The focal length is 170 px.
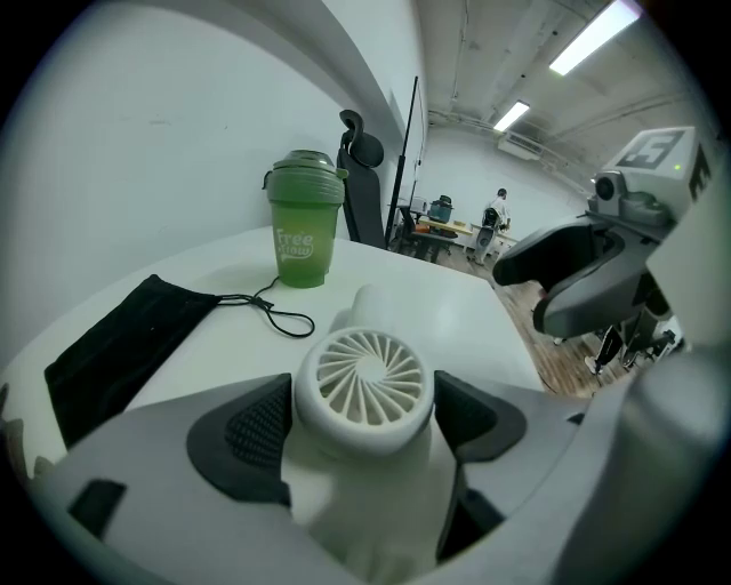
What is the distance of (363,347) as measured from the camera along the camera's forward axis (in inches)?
4.17

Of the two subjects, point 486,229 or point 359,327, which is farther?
point 486,229

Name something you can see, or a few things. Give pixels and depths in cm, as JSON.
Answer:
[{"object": "fan", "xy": [363, 378], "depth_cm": 8.7}]

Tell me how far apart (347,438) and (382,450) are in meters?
0.017

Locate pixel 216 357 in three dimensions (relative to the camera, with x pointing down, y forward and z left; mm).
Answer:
(52, 106, 115)

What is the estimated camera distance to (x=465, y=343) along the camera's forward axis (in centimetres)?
16.4

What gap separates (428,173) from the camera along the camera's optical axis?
3518mm

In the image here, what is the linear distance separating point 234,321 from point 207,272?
0.467 feet

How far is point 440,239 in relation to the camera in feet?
2.871

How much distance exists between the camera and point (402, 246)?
299.8cm

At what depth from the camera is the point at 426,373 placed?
9.3 centimetres

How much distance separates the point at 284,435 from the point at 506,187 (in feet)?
17.318

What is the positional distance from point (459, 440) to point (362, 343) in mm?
82

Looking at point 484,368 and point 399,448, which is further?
point 484,368

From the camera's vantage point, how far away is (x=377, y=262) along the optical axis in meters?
0.327

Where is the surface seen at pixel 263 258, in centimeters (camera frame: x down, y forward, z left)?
(-5.6, 27.0, 17.2)

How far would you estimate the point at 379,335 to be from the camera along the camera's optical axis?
0.110 metres

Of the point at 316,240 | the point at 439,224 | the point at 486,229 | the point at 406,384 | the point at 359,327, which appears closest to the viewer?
the point at 406,384
